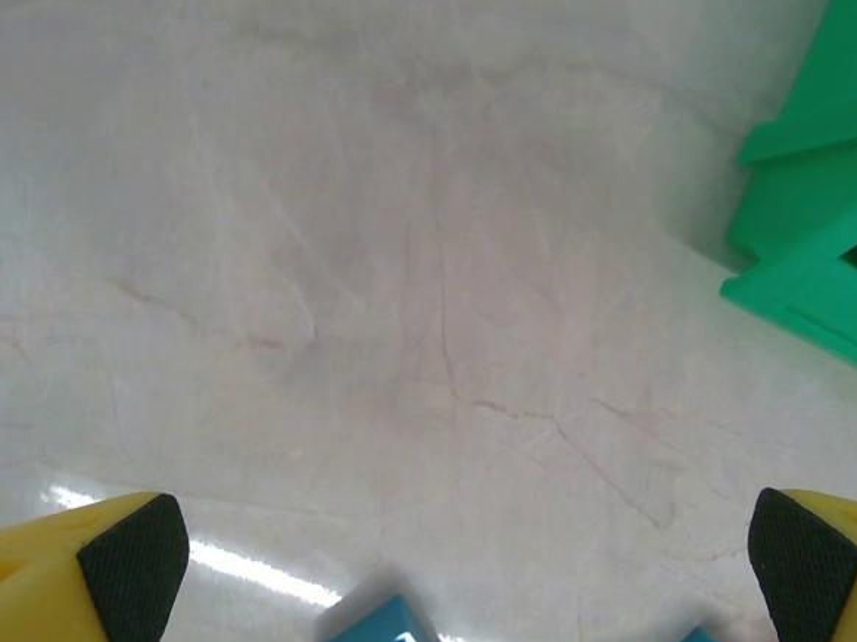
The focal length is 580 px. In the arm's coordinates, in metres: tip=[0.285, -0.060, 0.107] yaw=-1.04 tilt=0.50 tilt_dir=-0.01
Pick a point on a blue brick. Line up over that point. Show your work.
Blue brick: at (368, 633)
Going straight down, the gripper lands at: (385, 409)
Gap right in the image ≈ -0.007 m
Gap up in the image ≈ -0.068 m
Image right, in the arm's axes = (cos(yaw), sin(yaw)) = (cos(-1.04), sin(-1.04)) = (0.506, -0.862)
Image up, in the arm's axes = (-sin(yaw), cos(yaw)) = (0.862, 0.506)
Move = gap right × image right + gap up × image up = -0.007 × (0.506, -0.862) + (-0.068) × (0.862, 0.506) = (-0.062, -0.028) m
Goal = tip + move = (0.285, -0.060) + (-0.062, -0.028) = (0.223, -0.088) m
Distance to move = √((-0.062)² + (-0.028)²) = 0.068 m
Already lined up (within 0.02 m)? 0.068 ≥ 0.02, so no
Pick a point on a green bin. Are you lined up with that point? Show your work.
Green bin: at (841, 199)
Going straight down, the gripper lands at: (385, 409)
Gap right in the image ≈ 0.113 m
Gap up in the image ≈ 0.060 m
Image right, in the arm's axes = (cos(yaw), sin(yaw)) = (cos(-1.04), sin(-1.04)) = (0.506, -0.862)
Image up, in the arm's axes = (-sin(yaw), cos(yaw)) = (0.862, 0.506)
Move = gap right × image right + gap up × image up = 0.113 × (0.506, -0.862) + 0.060 × (0.862, 0.506) = (0.109, -0.067) m
Goal = tip + move = (0.285, -0.060) + (0.109, -0.067) = (0.394, -0.127) m
Distance to move = √(0.109² + (-0.067)²) = 0.128 m
Lined up (within 0.02 m)? 0.128 ≥ 0.02, so no
